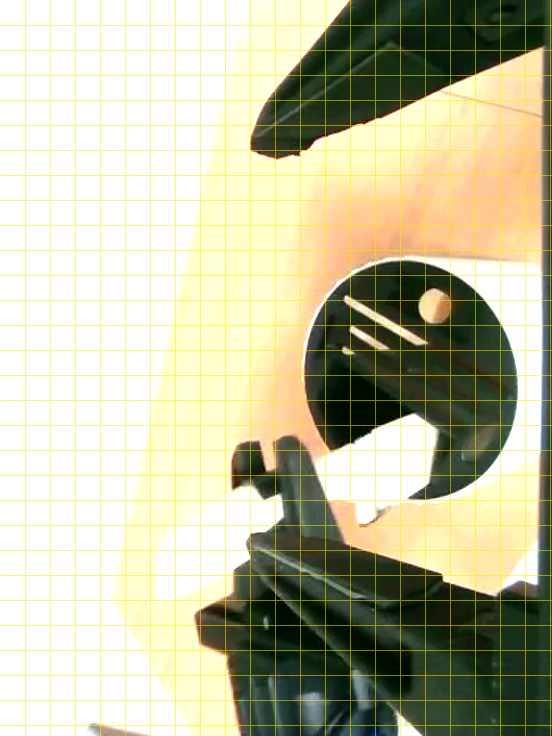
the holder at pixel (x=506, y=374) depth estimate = 26.4 centimetres
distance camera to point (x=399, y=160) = 51.3 centimetres
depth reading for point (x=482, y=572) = 48.8 centimetres
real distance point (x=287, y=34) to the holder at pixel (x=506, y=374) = 53.5 centimetres
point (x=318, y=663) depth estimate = 24.3 centimetres
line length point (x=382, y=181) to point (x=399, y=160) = 2.7 centimetres
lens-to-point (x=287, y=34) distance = 60.1 centimetres
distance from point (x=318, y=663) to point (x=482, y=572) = 31.1 centimetres
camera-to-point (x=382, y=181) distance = 53.0 centimetres
